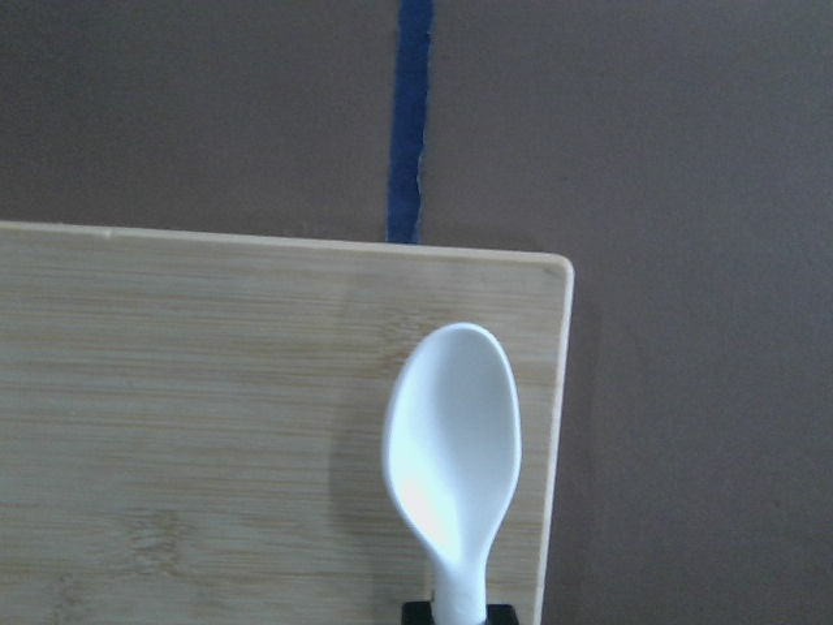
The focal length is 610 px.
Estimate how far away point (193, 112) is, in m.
0.163
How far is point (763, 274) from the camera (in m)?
0.170
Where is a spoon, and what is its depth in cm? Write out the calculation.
Pixel: (452, 426)
Edge pixels: (384, 473), (518, 473)
Apparent size = 518 − 384 = 134 px
Actual size ≈ 3.2 cm
Distance = focal length × actual size ÷ apparent size = 610 × 3.2 ÷ 134 = 14.6 cm
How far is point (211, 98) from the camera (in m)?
0.163
